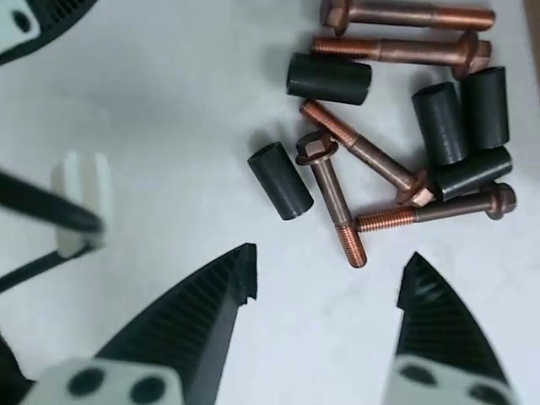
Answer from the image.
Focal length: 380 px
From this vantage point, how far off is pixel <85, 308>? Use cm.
It's roughly 20.1cm from the lens.
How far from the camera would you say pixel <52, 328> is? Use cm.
Approximately 20.4cm.
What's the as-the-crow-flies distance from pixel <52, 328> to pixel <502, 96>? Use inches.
Around 9.7in.
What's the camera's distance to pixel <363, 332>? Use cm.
I'd estimate 21.4cm.
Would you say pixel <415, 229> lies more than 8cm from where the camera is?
yes
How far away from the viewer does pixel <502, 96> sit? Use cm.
Depth: 16.1cm.
